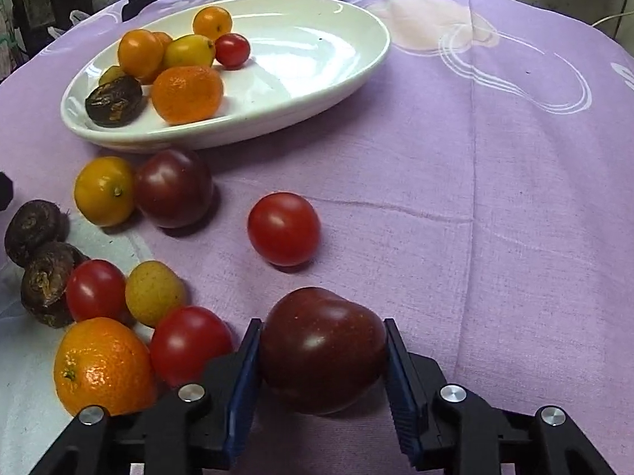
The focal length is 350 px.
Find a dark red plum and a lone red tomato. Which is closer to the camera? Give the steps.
Dark red plum: at (322, 349), depth: about 9.3 cm
Lone red tomato: at (283, 228), depth: about 13.5 cm
Compare the depths: 9.3 < 13.5
Answer: dark red plum
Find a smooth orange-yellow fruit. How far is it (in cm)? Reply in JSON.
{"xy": [103, 192], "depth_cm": 14.1}
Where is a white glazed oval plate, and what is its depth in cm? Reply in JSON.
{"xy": [322, 43], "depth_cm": 26.5}
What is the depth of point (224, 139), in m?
0.17
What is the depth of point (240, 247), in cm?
15.5
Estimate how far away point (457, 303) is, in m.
0.14
